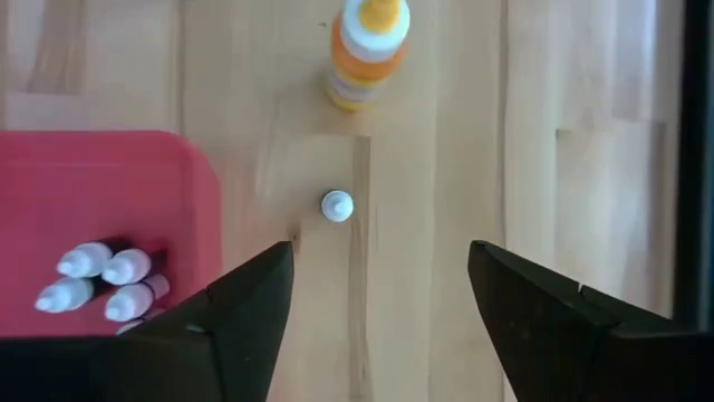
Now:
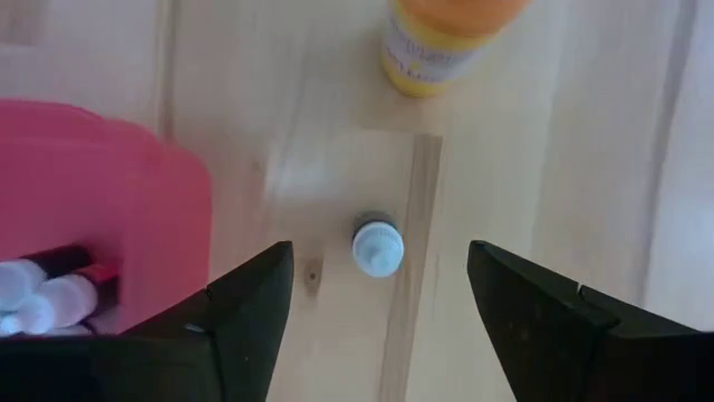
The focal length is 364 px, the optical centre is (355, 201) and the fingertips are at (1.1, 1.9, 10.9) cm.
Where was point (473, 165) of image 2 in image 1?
[392, 153]
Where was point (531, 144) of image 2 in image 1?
[427, 138]
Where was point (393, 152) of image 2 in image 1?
[339, 148]
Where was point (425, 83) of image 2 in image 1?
[356, 103]
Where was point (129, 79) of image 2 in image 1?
[153, 111]
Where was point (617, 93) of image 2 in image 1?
[475, 103]
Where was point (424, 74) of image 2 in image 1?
[355, 99]
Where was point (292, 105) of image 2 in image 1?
[270, 121]
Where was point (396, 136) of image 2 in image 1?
[340, 138]
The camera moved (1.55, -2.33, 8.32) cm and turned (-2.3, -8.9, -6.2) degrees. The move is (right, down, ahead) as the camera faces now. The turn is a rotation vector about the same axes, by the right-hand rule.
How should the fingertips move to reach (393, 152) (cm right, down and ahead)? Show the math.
In image 1: (339, 148)
Lens distortion: small
With the camera's turn undone = (339, 148) rotated by (2.3, 8.9, 6.2) degrees = (402, 134)
Parallax in y = 134 - 152 = -18 px
Pixels from centre = 134 - 201 = -67 px
Depth = (focal length * move down - pixels from centre * move ahead) / parallax = (364 * (-2.33) - (-67) * 8.32) / (-18) = (-848.12 - (-557.44)) / (-18) = -290.68 / (-18) = 16.1 cm
Right of the camera = (x - centre x) * depth / focal length = (393 - 355) * 16.1 / 364 = 1.7 cm
Down from the camera = (y - centre y) * depth / focal length = (152 - 201) * 16.1 / 364 = -2.2 cm
Offset = (right, down, depth) - fingertips = (1.7, -2.2, 16.1) - (1.1, 1.9, 10.9) = (0.6, -4.1, 5.2) cm
Would the fingertips close on that exact spot? no
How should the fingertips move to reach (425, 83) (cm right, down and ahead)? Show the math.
In image 1: (356, 103)
Lens distortion: small
With the camera's turn undone = (356, 103) rotated by (2.3, 8.9, 6.2) degrees = (425, 89)
Parallax in y = 89 - 83 = 6 px, too small to triangulate
Depth by eye: about 13.5 cm
Right of the camera = (x - centre x) * depth / focal length = (425 - 355) * 13.5 / 364 = 2.6 cm
Down from the camera = (y - centre y) * depth / focal length = (83 - 201) * 13.5 / 364 = -4.4 cm
Offset = (right, down, depth) - fingertips = (2.6, -4.4, 13.5) - (1.1, 1.9, 10.9) = (1.5, -6.3, 2.6) cm
Would the fingertips close on that exact spot? no
